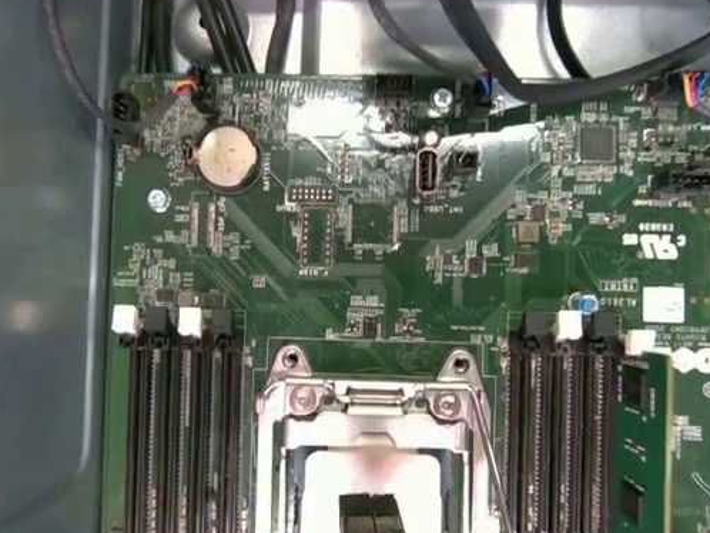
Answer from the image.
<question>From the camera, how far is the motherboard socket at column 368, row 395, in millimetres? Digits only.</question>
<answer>180</answer>
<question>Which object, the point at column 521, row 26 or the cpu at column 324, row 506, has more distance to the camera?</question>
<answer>point at column 521, row 26</answer>
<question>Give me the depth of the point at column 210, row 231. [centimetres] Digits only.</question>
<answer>18.9</answer>
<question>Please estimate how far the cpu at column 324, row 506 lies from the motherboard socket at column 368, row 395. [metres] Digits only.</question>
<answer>0.037</answer>
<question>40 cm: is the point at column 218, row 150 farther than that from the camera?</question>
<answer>No.</answer>
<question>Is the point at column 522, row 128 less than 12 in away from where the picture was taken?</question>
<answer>Yes.</answer>
